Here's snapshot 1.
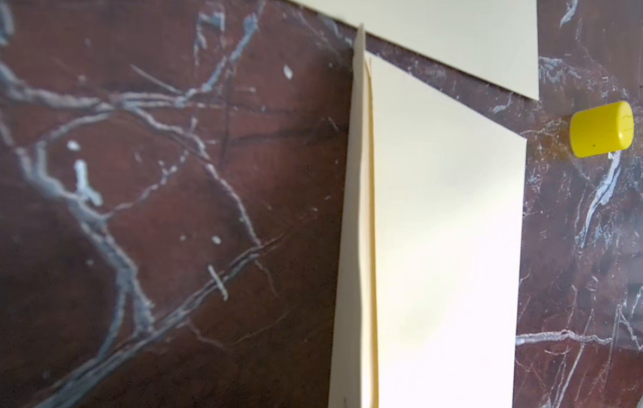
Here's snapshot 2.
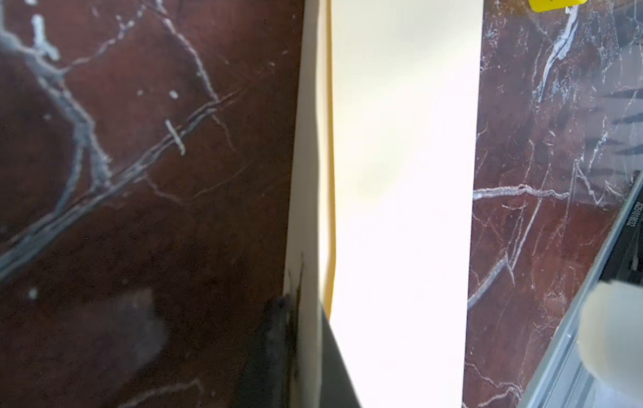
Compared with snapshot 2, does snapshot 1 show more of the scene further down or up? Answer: up
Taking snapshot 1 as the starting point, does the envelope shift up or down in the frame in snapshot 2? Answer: up
